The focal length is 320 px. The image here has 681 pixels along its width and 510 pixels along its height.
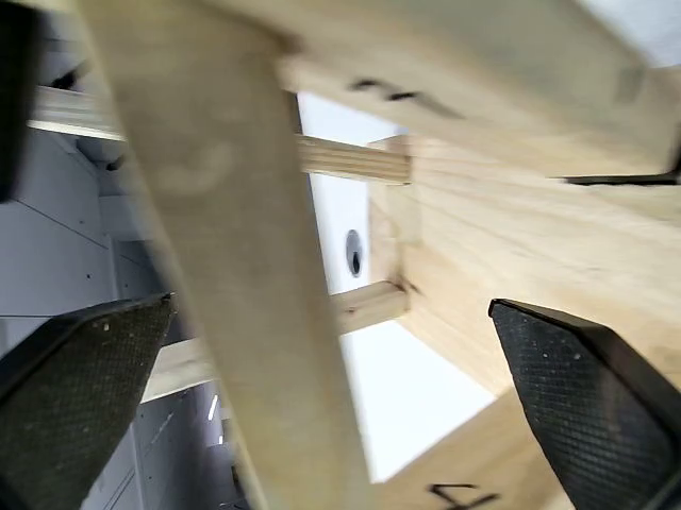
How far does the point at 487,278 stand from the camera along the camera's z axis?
19.0cm

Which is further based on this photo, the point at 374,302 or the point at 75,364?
the point at 374,302

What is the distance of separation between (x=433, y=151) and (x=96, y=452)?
21.4cm

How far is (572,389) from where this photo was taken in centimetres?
6.3

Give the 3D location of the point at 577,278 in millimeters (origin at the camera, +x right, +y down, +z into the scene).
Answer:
(102, 0, 139)

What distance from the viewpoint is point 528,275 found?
16.2 cm

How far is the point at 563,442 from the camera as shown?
65mm

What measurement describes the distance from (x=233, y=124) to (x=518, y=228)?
0.15 meters

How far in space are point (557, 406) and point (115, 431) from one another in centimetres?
9.4

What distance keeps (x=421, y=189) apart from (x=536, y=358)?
0.569ft

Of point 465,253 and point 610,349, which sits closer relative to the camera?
point 610,349

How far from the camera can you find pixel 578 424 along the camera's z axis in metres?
0.06

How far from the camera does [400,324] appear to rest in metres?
0.30

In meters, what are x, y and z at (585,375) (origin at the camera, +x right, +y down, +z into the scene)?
(0.046, 0.018, 0.060)

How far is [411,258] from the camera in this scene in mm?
258

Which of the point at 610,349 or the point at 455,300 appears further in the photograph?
the point at 455,300

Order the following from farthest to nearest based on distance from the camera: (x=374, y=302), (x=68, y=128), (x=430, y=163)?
(x=374, y=302) → (x=430, y=163) → (x=68, y=128)

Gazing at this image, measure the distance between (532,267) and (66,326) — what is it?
177 mm

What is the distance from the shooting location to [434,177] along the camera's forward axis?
0.697 feet

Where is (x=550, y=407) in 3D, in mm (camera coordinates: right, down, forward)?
(45, 28, 69)

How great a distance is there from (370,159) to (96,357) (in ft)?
0.64

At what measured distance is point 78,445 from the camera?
0.06 metres

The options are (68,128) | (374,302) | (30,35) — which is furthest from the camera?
(374,302)
